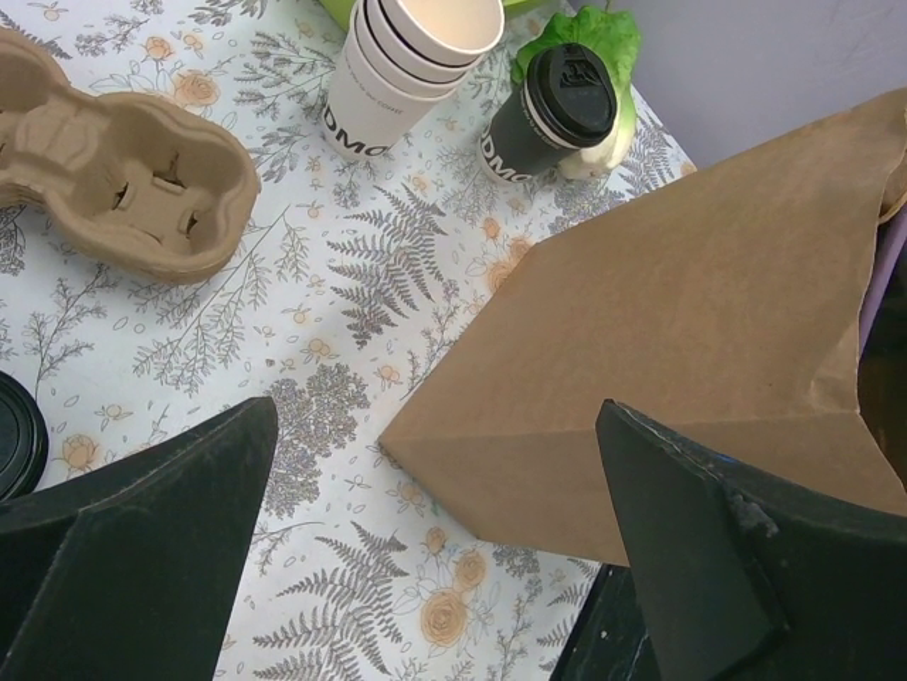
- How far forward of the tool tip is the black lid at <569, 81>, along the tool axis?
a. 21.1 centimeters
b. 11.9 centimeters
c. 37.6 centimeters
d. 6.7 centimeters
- c. 37.6 centimeters
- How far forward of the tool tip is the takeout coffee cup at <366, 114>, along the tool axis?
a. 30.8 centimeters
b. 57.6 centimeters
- a. 30.8 centimeters
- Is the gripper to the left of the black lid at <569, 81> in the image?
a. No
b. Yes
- b. Yes
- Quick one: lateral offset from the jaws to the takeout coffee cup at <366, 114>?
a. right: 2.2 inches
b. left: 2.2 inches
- b. left: 2.2 inches
